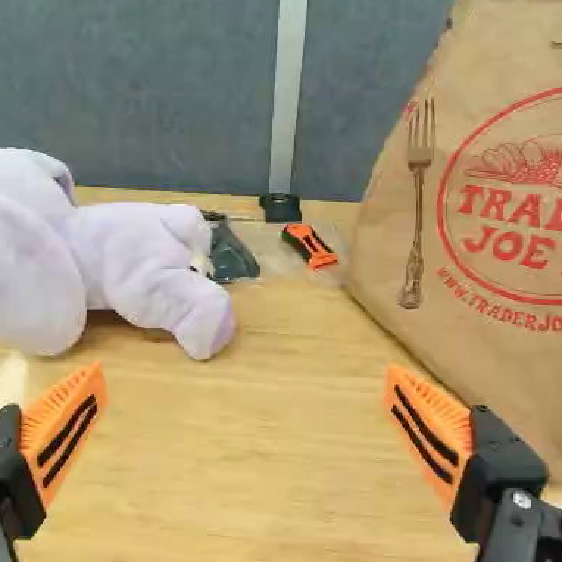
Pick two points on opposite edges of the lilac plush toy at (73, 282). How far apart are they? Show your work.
Real span: about 15.9 cm
Opposite edges: (49, 353), (101, 205)
Apparent span = sqrt((101 - 49)^2 + (353 - 205)^2) = 157 px
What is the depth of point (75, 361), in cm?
38.3
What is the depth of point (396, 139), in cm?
37.6
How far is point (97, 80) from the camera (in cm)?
61.8
